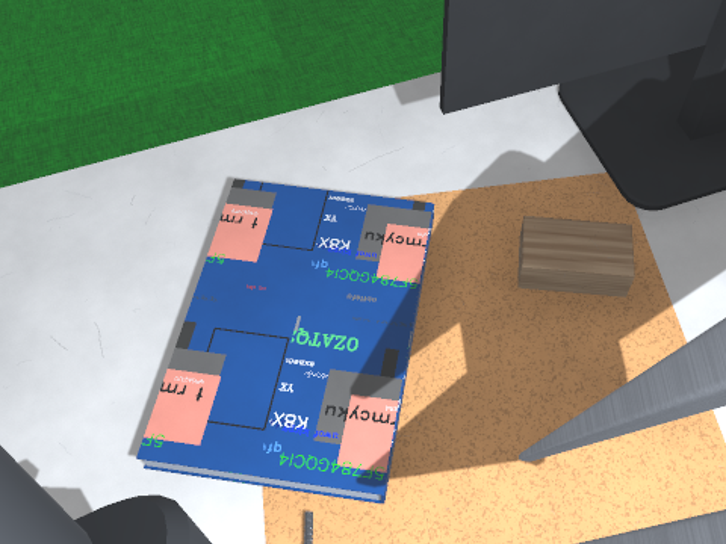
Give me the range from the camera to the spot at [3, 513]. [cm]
About 19.2 cm from the camera.
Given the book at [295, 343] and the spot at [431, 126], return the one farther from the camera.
The farther one is the spot at [431, 126].
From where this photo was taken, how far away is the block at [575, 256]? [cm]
Approximately 61.6 cm.
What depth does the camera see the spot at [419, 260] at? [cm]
Estimated at 63.4 cm.
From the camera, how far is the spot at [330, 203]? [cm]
67.0 cm.
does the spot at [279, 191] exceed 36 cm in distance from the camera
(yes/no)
Yes.
